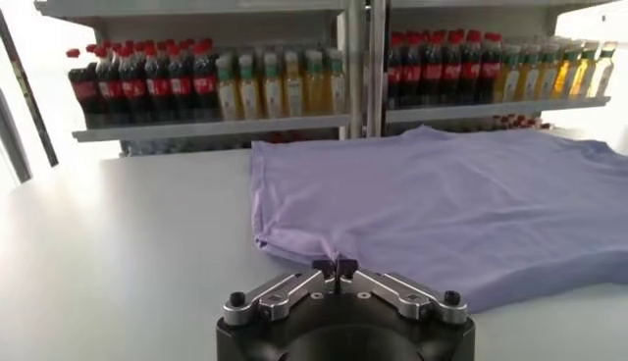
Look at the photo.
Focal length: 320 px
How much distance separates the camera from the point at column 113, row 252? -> around 310 mm
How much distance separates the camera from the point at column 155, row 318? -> around 237 mm
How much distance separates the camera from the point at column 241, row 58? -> around 1034 mm
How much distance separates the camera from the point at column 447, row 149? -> around 543 mm
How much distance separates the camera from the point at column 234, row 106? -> around 1056 mm
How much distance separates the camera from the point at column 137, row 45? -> around 1056 mm
